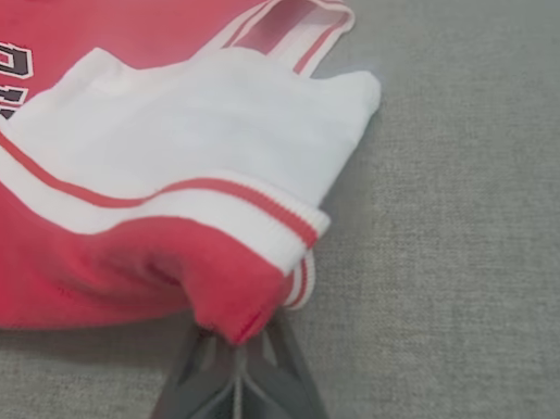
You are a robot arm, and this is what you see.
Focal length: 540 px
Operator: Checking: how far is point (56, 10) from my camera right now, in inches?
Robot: 10.4 inches
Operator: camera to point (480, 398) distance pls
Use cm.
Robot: 13.2 centimeters
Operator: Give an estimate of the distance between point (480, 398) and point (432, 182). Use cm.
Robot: 6.7 centimeters
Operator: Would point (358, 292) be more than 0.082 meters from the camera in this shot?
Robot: yep
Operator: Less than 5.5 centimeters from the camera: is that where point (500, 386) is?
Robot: nope
